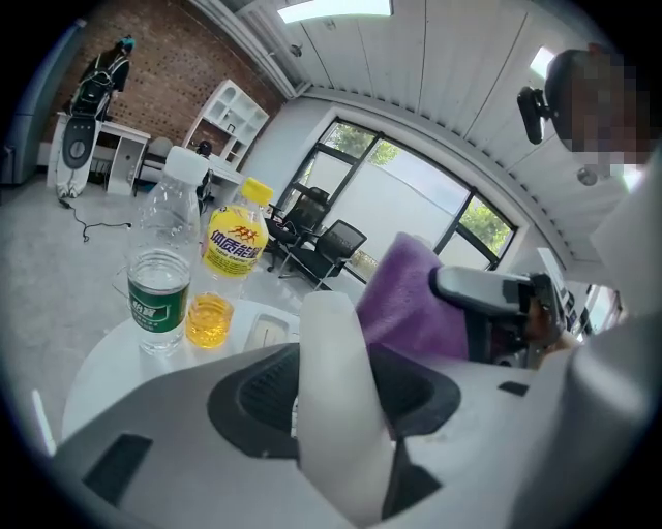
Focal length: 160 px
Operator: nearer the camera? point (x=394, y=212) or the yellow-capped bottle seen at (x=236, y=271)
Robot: yellow-capped bottle seen at (x=236, y=271)
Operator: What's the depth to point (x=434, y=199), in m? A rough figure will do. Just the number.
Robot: 2.0
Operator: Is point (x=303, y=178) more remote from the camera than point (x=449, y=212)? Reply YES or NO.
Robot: YES
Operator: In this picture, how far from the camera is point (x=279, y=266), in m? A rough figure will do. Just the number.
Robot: 2.0
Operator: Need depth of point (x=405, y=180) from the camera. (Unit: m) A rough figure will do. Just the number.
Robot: 2.1
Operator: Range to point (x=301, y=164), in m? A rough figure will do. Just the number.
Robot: 2.5
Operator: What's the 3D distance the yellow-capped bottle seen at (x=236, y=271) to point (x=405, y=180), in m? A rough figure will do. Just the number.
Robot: 2.7
